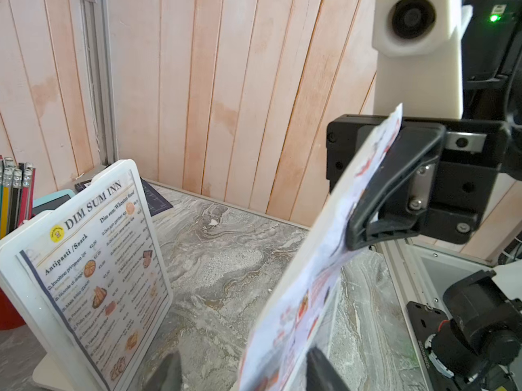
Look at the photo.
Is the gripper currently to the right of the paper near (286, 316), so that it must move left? no
